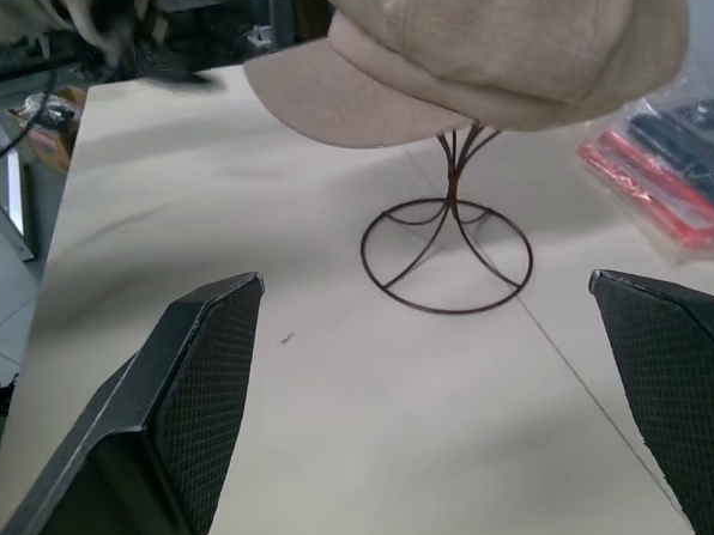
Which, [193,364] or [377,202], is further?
[377,202]

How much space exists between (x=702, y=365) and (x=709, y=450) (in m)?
0.012

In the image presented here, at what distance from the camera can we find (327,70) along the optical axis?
0.303 m

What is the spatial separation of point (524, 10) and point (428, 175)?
0.309 m

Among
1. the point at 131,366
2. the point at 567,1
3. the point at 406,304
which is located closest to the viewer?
the point at 131,366

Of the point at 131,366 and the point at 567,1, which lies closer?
the point at 131,366

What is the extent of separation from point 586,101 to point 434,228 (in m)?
0.230

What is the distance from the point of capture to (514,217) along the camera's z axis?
48.0 centimetres

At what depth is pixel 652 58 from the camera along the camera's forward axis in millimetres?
239

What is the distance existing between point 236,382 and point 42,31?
35.9cm

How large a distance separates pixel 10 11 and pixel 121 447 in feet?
1.222

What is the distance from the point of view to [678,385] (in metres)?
0.075

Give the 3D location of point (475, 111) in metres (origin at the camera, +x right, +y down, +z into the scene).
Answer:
(0.065, -0.086, 0.260)

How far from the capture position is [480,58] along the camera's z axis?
23.6cm

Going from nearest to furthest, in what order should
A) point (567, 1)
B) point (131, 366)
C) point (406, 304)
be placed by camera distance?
point (131, 366) → point (567, 1) → point (406, 304)

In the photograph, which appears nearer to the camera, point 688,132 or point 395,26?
point 395,26

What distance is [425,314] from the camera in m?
0.386

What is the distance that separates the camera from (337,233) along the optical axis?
46.2 centimetres

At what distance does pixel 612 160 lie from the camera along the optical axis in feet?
1.673

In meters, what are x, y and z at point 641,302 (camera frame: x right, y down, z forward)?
(0.052, 0.006, 0.085)

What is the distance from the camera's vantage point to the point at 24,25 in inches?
12.45

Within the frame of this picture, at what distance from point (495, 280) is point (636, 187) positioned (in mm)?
208

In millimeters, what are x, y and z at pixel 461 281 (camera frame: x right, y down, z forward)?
(91, 12, 412)
